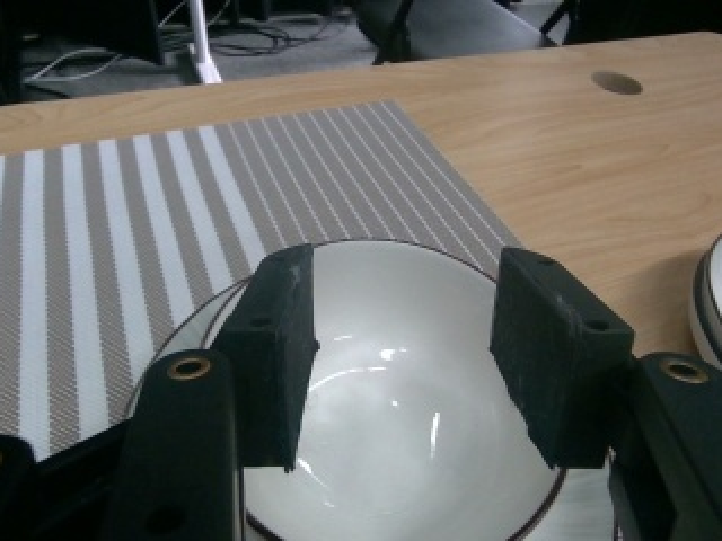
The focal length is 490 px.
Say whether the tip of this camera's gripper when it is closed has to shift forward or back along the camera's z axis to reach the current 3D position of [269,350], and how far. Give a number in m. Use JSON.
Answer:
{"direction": "back", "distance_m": 0.040}

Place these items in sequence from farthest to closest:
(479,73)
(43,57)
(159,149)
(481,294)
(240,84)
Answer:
(43,57) > (479,73) > (240,84) > (159,149) > (481,294)

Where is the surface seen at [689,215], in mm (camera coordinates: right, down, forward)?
(232, -39, 344)

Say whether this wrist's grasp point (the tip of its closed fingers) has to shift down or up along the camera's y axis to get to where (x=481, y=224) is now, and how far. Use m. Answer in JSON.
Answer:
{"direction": "up", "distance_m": 0.037}

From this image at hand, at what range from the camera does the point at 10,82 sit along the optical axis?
4.436 ft

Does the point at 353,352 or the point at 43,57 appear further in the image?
the point at 43,57

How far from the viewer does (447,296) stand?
187 mm

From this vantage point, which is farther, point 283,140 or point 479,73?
point 479,73

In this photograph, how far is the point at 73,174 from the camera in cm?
31.4

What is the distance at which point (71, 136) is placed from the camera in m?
0.343

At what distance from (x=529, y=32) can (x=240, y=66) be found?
109.1cm

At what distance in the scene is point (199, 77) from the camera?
1646mm

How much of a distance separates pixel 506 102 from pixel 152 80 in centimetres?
153.7

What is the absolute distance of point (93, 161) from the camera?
0.326 m

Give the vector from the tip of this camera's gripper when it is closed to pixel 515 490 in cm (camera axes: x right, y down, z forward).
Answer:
(3.7, 5.9, 3.4)

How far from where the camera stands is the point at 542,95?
0.448 meters

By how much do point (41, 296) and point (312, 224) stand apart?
149 millimetres

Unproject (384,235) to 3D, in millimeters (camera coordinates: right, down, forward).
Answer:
(15, -21, 300)

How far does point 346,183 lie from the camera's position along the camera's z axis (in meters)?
0.333

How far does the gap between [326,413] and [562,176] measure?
263mm

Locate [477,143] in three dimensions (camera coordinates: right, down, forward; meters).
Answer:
(0.091, -0.099, 0.382)

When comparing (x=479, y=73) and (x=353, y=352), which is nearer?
(x=353, y=352)

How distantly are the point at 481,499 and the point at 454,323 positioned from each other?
62mm

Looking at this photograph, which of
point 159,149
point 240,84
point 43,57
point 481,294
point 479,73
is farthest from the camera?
point 43,57

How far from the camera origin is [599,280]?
0.290m

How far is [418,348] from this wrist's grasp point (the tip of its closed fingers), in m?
0.090

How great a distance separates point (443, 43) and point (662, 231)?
0.769 m
